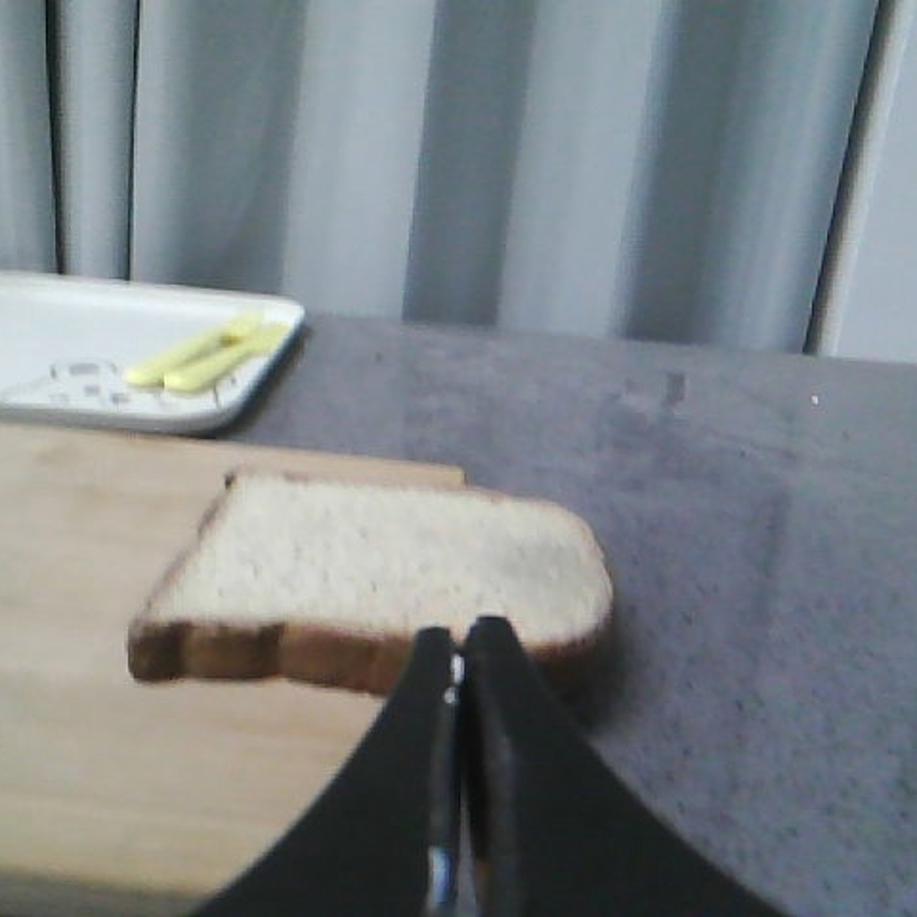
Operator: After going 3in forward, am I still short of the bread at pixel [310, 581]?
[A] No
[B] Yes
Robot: B
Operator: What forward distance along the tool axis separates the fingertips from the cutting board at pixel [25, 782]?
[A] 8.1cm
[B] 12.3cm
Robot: A
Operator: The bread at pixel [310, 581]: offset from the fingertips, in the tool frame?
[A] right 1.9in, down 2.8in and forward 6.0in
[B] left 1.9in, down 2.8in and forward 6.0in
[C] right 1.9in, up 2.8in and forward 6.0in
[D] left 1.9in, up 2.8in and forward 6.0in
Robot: B
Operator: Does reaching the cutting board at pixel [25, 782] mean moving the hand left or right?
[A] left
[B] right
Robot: A
